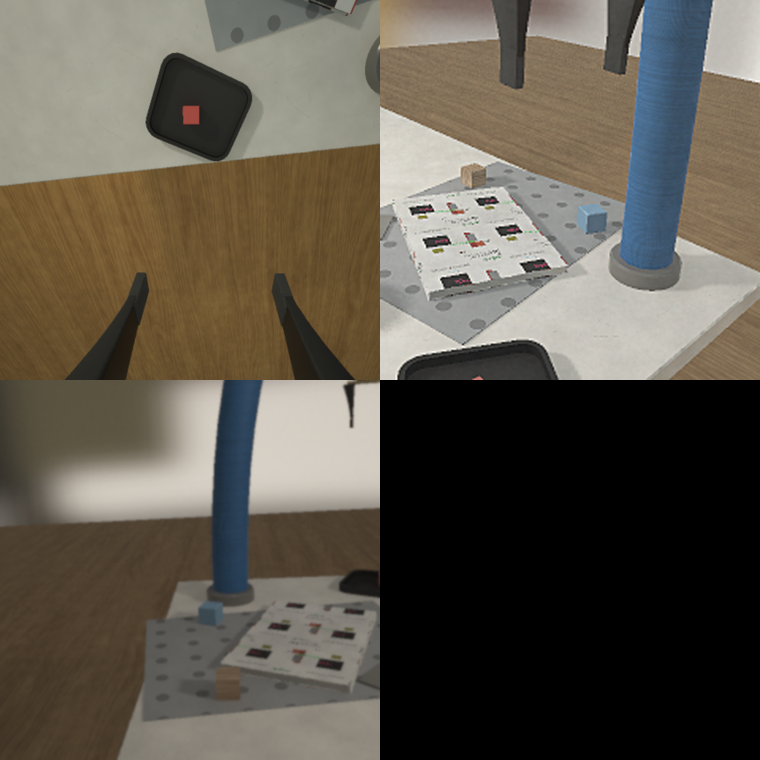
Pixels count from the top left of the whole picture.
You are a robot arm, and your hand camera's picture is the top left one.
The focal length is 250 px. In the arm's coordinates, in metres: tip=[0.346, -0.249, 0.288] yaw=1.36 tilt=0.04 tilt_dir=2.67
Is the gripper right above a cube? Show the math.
Cube: at (190, 115)
Where the gripper would land: (208, 156)
Gap right in the image: about -0.026 m
Gap up in the image: about 0.062 m
Image right, in the arm's axes = (cos(yaw), sin(yaw)) = (cos(1.36), sin(1.36)) = (0.209, 0.978)
Image up, in the arm's axes = (-sin(yaw), cos(yaw)) = (-0.978, 0.209)
Move = gap right * image right + gap up * image up = -0.026 * (0.209, 0.978) + 0.062 * (-0.978, 0.209) = (-0.066, -0.012) m
New position = tip + move = (0.346, -0.249) + (-0.066, -0.012) = (0.280, -0.261) m
Distance to move = sqrt((-0.066)^2 + (-0.012)^2) = 0.067 m
Lined up (within 0.02 m)? 0.067 >= 0.02, so no
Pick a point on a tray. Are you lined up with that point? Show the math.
Tray: at (205, 92)
Where the gripper would land: (208, 156)
Gap right in the image: about -0.005 m
Gap up in the image: about 0.091 m
Image right, in the arm's axes = (cos(yaw), sin(yaw)) = (cos(1.36), sin(1.36)) = (0.209, 0.978)
Image up, in the arm's axes = (-sin(yaw), cos(yaw)) = (-0.978, 0.209)
Move = gap right * image right + gap up * image up = -0.005 * (0.209, 0.978) + 0.091 * (-0.978, 0.209) = (-0.090, 0.014) m
New position = tip + move = (0.346, -0.249) + (-0.090, 0.014) = (0.256, -0.235) m
Distance to move = sqrt((-0.090)^2 + 0.014^2) = 0.091 m
Lined up (within 0.02 m)? 0.091 >= 0.02, so no
